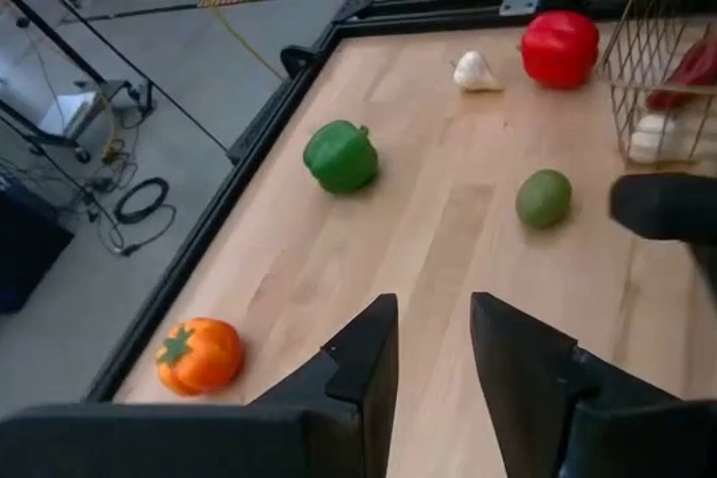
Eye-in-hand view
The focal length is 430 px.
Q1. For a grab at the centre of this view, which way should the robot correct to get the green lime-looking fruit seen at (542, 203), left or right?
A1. right

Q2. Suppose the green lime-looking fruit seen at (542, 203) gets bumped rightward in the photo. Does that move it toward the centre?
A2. no

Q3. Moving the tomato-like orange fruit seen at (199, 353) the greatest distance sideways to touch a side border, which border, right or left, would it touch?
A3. right

